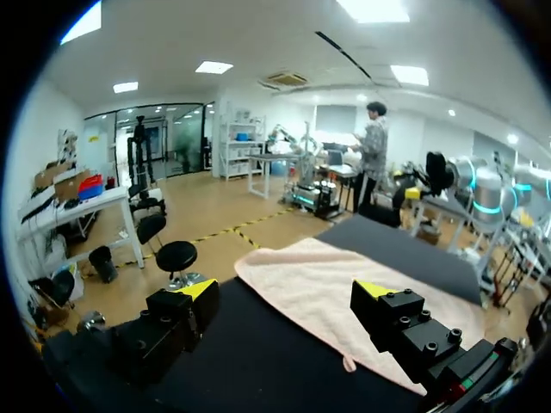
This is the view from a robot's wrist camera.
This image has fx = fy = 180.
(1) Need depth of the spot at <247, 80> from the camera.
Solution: 2.845 metres
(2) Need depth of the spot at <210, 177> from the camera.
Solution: 3.962 metres
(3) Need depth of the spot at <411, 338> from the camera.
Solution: 0.043 metres
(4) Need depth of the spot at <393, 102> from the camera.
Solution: 2.992 metres
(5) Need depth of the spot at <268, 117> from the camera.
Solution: 3.892 metres
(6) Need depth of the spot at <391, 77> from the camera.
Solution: 1.978 metres
